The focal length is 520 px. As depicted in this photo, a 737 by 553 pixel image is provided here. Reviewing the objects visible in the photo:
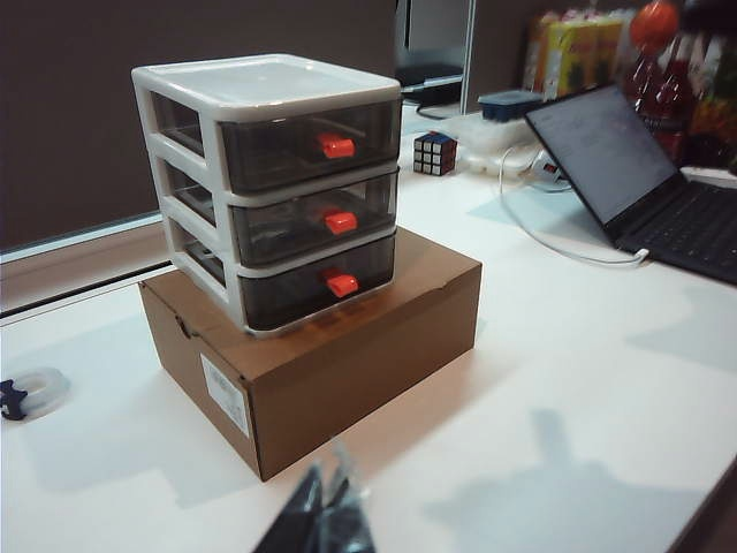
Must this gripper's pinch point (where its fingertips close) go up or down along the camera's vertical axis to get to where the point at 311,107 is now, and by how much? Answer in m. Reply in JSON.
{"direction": "up", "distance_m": 0.136}

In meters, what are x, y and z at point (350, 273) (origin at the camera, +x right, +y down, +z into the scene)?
(-0.021, -0.003, 0.385)

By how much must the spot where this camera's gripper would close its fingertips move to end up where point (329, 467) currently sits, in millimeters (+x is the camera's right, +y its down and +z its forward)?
(-26, 99, 283)

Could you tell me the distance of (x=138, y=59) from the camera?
0.639 metres

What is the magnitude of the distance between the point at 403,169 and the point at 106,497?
0.738 m

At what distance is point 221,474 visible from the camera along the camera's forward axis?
1.221 feet

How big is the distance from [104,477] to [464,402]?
275 millimetres

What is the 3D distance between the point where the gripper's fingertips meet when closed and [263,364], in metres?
0.251

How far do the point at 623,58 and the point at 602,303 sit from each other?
0.648 meters

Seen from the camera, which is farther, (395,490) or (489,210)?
(489,210)

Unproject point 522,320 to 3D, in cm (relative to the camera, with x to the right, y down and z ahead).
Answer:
(14.9, 4.4, 54.1)

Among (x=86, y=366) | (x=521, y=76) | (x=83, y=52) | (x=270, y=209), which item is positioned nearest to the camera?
(x=270, y=209)

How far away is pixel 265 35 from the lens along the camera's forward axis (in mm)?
727

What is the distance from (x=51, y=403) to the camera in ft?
1.416

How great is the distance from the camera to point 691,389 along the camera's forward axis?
451mm

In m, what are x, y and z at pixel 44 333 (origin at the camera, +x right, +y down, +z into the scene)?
(-0.329, 0.055, 0.518)

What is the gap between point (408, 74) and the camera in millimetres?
1442

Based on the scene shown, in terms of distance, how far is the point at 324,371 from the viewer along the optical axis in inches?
14.43

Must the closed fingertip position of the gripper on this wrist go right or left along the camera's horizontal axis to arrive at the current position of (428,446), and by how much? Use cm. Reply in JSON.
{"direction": "right", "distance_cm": 4.7}

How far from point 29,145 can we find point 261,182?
0.455 m

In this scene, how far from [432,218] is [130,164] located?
16.37 inches

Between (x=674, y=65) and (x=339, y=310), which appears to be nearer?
(x=339, y=310)

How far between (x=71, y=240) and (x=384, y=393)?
498 millimetres

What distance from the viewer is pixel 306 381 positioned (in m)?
0.358

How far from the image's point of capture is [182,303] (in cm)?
39.6

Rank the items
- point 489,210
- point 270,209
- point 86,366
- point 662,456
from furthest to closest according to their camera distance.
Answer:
1. point 489,210
2. point 86,366
3. point 662,456
4. point 270,209

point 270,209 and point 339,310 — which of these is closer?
point 270,209
